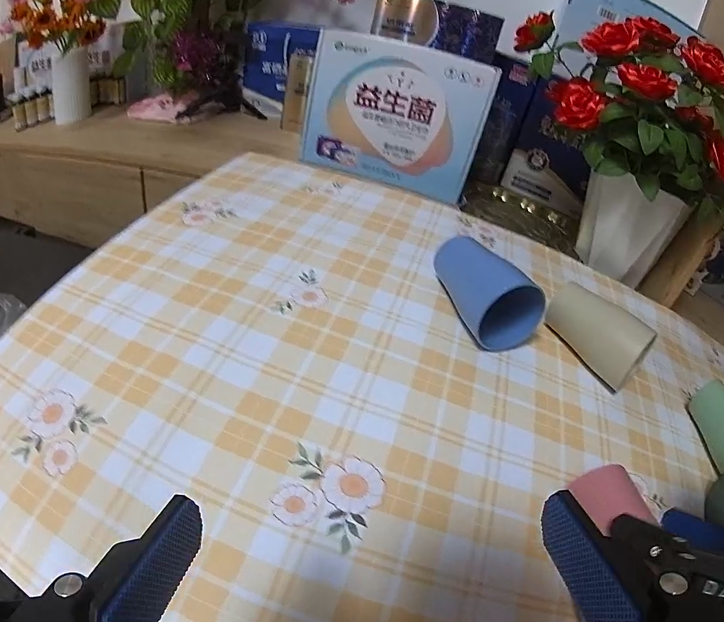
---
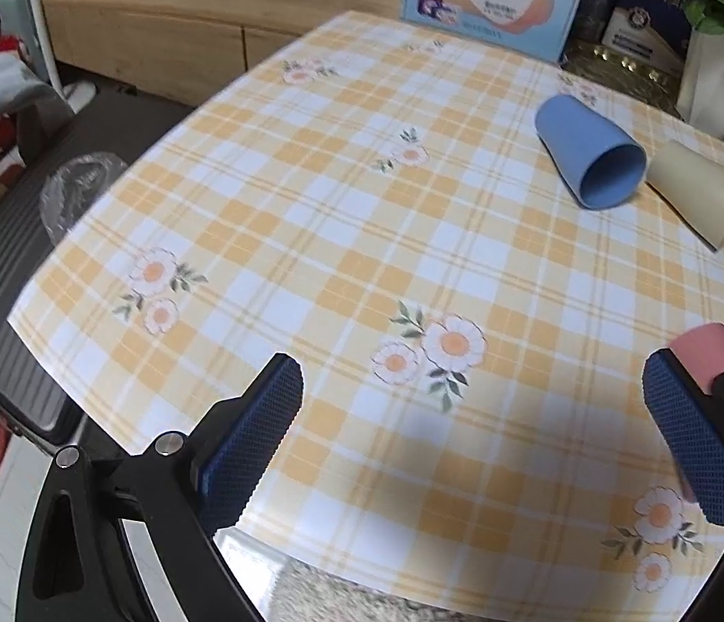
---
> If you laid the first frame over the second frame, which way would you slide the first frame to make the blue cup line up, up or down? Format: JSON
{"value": "up"}
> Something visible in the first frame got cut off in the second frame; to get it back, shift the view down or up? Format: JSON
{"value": "up"}
